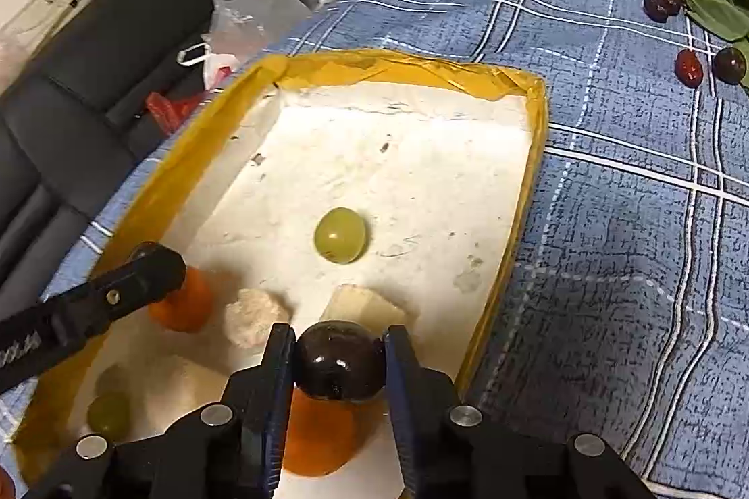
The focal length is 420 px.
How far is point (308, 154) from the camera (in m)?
0.255
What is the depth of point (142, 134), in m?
0.855
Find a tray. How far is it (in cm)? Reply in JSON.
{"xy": [407, 63], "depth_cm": 21.6}
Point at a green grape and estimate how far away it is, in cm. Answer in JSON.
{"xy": [340, 235], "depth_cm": 19.0}
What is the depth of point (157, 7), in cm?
85.3
